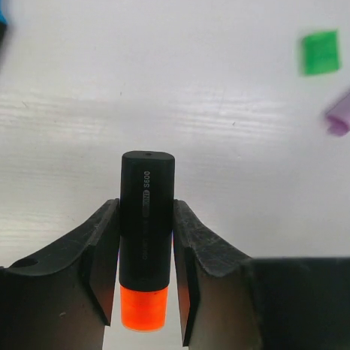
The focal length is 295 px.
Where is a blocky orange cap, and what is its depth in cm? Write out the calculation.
Position in the image: (143, 307)
Endpoints: (121, 308), (166, 309)
Size in the image = sqrt((166 - 121)**2 + (309 - 308)**2) = 45 px
Real size ~ 2.4 cm
Distance from the camera = focal length * real size / size in the image = 295 * 2.4 / 45 = 15.7 cm
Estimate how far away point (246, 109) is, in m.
0.24
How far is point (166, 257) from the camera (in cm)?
14.5
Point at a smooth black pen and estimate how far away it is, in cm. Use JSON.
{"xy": [147, 193], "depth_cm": 13.3}
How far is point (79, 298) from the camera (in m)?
0.07
